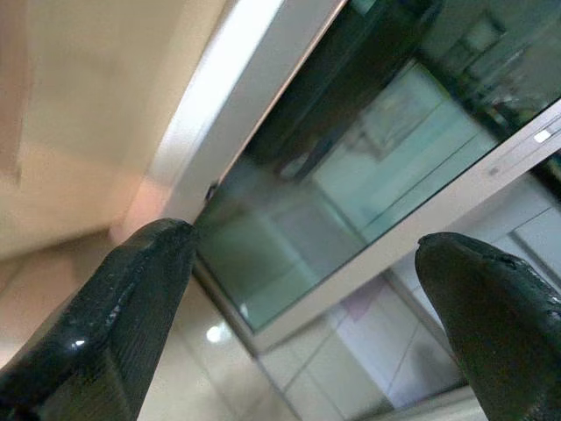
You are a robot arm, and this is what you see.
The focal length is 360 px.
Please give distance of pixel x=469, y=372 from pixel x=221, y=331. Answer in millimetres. 955 millimetres or so.
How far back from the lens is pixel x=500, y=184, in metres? About 0.560 metres from the camera.
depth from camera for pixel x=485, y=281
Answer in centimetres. Looks like 7.4 centimetres.
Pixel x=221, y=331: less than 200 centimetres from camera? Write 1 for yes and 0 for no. 1
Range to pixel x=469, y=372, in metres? Somewhere near 0.081 metres.
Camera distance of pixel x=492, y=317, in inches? I'd estimate 2.8 inches.
